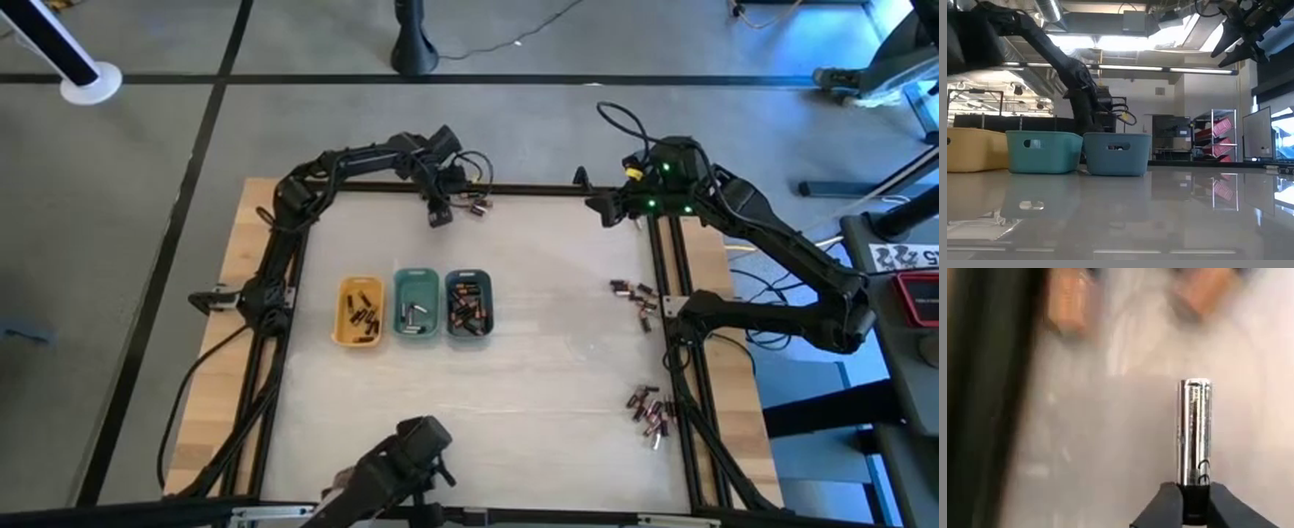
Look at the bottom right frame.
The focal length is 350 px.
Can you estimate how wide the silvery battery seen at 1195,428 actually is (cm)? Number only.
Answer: 1.0
